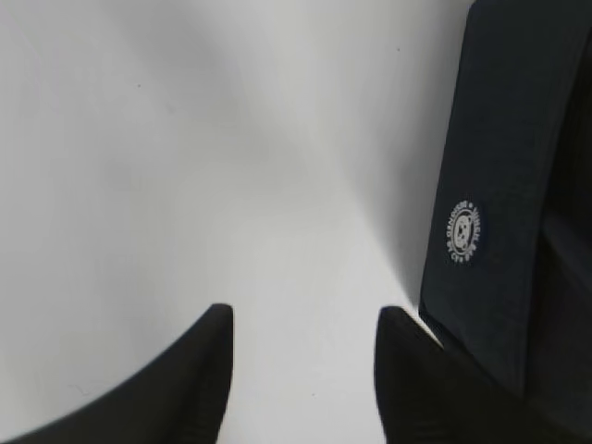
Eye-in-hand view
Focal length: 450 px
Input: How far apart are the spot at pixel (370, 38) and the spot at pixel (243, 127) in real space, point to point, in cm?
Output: Approx. 10.7 centimeters
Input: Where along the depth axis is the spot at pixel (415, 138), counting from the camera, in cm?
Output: Approx. 31.1 centimeters
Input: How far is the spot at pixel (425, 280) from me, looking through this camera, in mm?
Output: Approx. 299 millimeters
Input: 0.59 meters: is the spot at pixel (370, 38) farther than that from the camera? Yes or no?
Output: No
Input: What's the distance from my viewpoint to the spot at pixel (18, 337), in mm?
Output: Approx. 350 millimeters
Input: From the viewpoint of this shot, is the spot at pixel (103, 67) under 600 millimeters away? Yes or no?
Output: Yes
